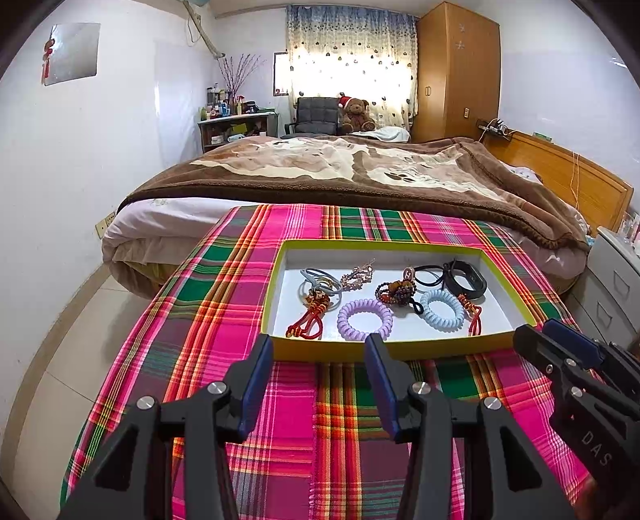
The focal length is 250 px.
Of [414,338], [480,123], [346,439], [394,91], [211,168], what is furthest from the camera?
[394,91]

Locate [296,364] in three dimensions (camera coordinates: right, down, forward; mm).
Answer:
(-20, 87, 194)

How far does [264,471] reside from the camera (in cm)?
11.8

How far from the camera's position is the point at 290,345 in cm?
18.2

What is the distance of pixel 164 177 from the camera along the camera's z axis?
672mm

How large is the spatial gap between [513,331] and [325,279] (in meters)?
0.213

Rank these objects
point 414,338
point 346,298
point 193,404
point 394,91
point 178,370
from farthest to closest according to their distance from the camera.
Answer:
point 394,91 > point 346,298 > point 414,338 > point 178,370 > point 193,404

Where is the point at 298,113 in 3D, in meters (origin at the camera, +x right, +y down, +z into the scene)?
(-0.219, -1.515, 2.244)

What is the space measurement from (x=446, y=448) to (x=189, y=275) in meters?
0.311

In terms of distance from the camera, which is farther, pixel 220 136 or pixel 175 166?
pixel 220 136

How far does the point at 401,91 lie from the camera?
2.091 meters

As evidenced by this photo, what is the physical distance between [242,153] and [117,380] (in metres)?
1.087

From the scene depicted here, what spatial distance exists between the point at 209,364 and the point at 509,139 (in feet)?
7.004

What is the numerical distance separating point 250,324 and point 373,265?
166 millimetres

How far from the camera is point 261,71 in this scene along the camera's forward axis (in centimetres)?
204.9

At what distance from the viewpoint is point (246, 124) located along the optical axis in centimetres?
220.6

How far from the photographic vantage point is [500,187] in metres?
1.004

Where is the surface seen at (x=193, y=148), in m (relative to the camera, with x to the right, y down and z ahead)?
(-1.189, -1.074, 1.973)

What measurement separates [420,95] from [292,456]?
2773mm

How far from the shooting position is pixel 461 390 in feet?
0.551

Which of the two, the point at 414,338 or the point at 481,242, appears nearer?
the point at 414,338

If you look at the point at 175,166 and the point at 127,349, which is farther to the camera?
the point at 175,166

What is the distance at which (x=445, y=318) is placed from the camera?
0.237 meters
